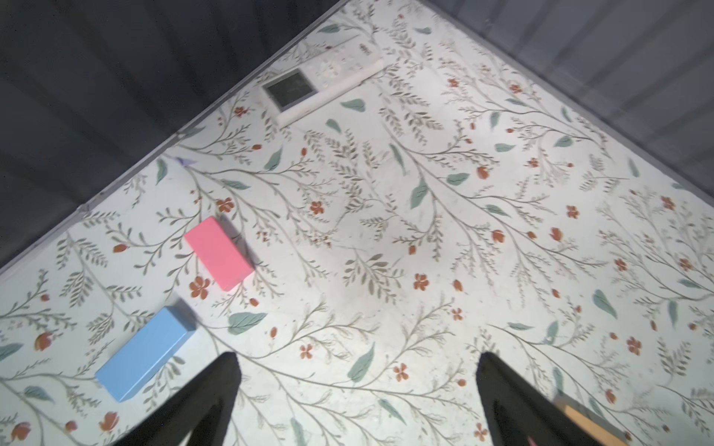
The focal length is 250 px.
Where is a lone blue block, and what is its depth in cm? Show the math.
Pixel: (147, 353)
Edges: (134, 335), (163, 365)
Size in the image = √((163 − 134)² + (365 − 335)²) = 42 px
Actual size ≈ 3.2 cm
Distance from the camera = focal length × actual size ÷ size in the image = 250 × 3.2 ÷ 42 = 19.0 cm
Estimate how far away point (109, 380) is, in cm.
18.5
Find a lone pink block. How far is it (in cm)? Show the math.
Pixel: (218, 252)
Edges: (197, 225), (239, 282)
Size in the image = √((239 − 197)² + (282 − 225)²) = 71 px
Actual size ≈ 6.3 cm
Distance from the camera = focal length × actual size ÷ size in the image = 250 × 6.3 ÷ 71 = 22.2 cm
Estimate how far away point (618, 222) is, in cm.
30.6
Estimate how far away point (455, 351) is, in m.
0.237
